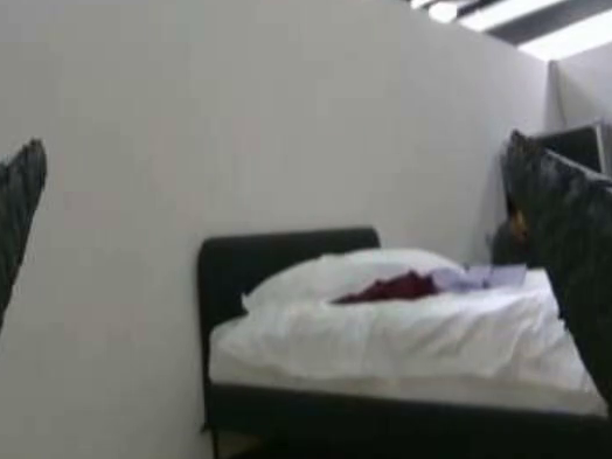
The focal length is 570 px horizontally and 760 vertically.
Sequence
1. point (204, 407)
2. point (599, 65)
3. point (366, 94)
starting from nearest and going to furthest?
point (204, 407)
point (366, 94)
point (599, 65)

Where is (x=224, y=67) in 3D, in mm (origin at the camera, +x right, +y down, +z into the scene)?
(-407, -611, 2803)

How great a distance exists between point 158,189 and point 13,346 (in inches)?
30.74

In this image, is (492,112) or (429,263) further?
(492,112)

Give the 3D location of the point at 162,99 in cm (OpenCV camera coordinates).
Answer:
(-64.9, -44.1, 251.4)

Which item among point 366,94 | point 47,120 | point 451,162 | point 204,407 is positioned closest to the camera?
point 47,120

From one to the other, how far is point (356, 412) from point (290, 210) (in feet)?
3.937

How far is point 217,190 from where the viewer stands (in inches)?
106.78

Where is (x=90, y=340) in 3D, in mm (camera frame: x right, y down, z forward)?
(-849, 330, 2196)

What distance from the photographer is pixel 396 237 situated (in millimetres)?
3783

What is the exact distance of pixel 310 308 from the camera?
2.317 metres

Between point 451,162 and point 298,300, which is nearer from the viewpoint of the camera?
point 298,300

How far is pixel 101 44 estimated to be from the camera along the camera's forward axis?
7.537ft

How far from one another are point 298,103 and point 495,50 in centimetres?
260.8

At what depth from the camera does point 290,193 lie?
3078 mm

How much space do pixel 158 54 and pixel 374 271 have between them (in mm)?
1230

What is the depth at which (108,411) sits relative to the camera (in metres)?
2.235

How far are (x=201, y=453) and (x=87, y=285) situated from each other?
779 mm

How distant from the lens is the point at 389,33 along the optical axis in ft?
12.795

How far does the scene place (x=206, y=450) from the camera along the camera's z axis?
2561 mm

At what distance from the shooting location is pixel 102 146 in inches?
89.66

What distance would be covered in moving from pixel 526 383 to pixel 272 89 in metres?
1.822

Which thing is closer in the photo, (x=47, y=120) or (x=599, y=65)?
(x=47, y=120)
